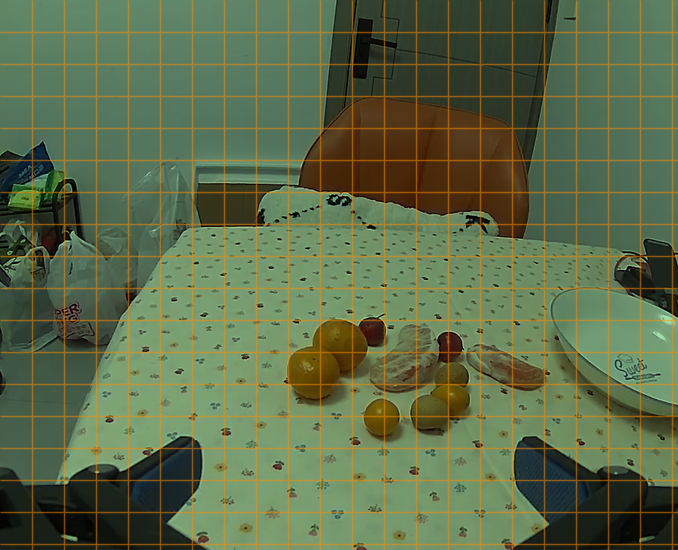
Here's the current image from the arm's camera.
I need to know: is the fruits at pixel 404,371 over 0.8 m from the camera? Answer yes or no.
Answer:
no
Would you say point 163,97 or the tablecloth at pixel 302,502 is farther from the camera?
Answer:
point 163,97
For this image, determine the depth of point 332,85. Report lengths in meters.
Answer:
1.71 m
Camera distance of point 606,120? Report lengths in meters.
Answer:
1.39 m
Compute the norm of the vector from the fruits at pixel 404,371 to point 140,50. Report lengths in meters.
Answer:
1.72 m
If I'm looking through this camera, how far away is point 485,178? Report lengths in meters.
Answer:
0.93 m
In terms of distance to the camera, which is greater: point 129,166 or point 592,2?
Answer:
point 129,166
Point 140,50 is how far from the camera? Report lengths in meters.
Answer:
1.56 m
